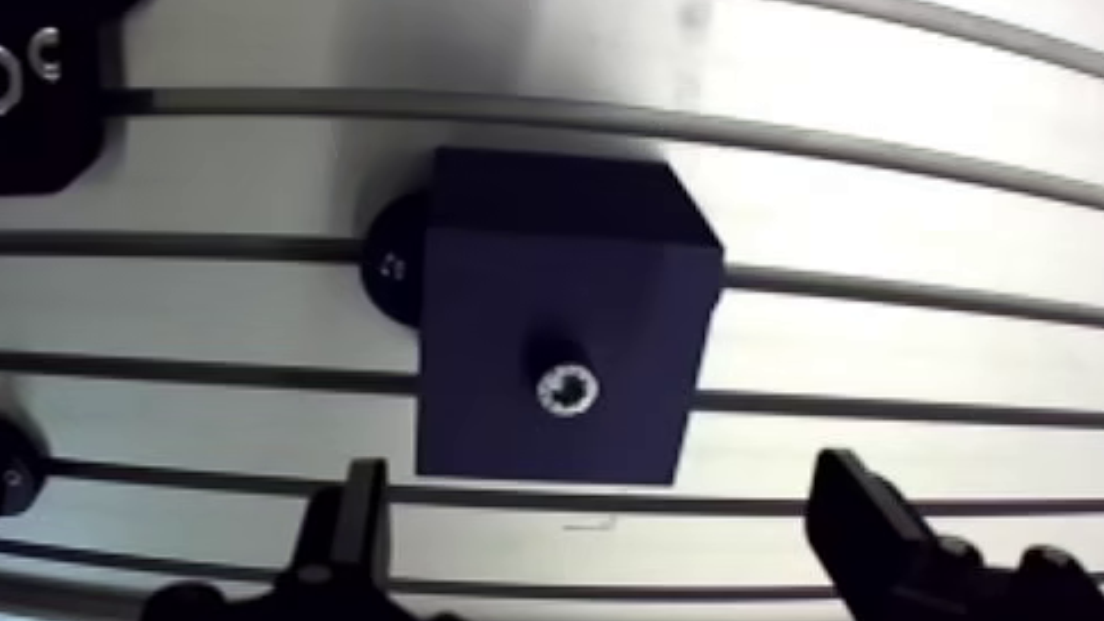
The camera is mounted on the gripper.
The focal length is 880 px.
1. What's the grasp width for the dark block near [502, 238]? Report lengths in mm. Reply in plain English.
About 72 millimetres across.
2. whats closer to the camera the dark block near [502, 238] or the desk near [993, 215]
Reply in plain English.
The dark block, I think.
